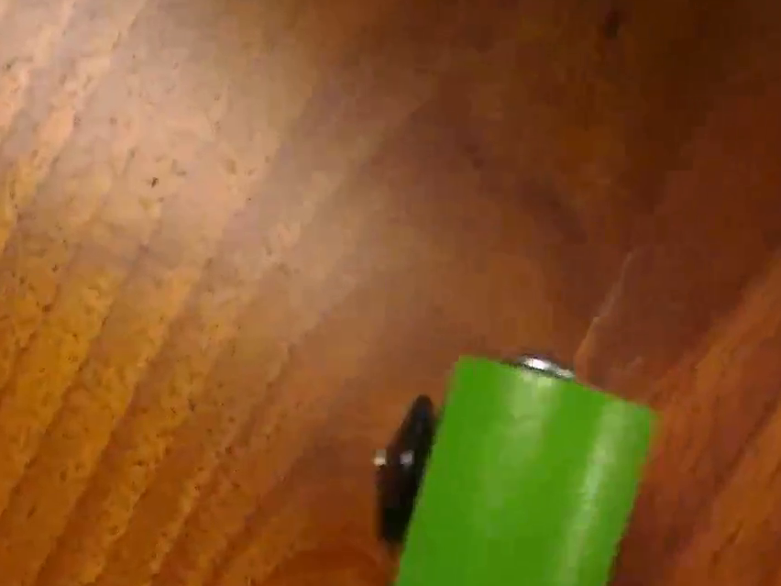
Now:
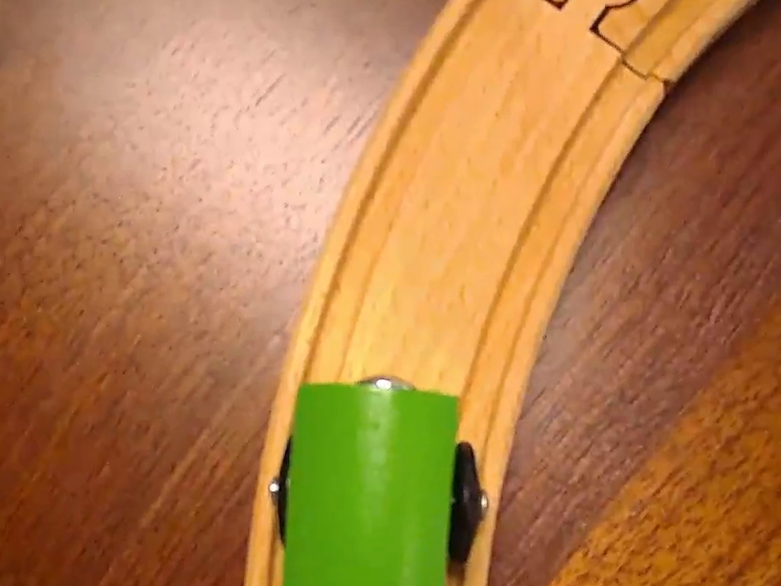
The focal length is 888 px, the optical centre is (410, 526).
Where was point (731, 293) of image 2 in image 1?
out of view
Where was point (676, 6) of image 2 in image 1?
out of view
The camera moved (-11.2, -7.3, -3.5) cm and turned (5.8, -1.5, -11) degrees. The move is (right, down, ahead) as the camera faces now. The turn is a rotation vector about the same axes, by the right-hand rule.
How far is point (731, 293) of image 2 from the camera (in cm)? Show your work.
In image 1: out of view, so can't triangulate
Depth by eye ~ 15.8 cm
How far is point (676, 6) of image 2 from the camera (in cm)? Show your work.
In image 1: out of view, so can't triangulate
Depth by eye ~ 14.8 cm
